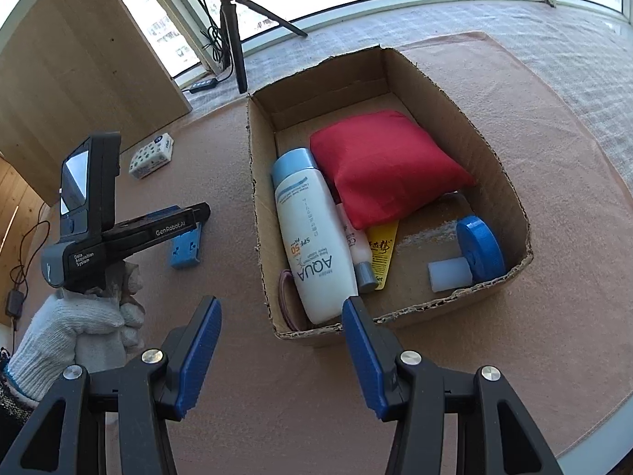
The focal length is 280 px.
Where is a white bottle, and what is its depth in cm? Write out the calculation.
Pixel: (316, 241)
Endpoints: (284, 243), (345, 228)
Span in pixels = √((345 − 284)² + (243 − 228)²) = 63 px
True span ≈ 4.5 cm
Distance from the camera = focal length × true span ÷ span in pixels = 280 × 4.5 ÷ 63 = 20.0 cm
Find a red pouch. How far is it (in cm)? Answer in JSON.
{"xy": [384, 168], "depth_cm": 18.0}
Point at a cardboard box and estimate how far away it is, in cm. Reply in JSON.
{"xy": [499, 168], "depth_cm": 13.9}
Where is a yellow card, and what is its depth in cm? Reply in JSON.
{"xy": [382, 250], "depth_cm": 20.0}
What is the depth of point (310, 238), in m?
0.188
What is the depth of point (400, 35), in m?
0.352
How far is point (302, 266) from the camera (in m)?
0.186
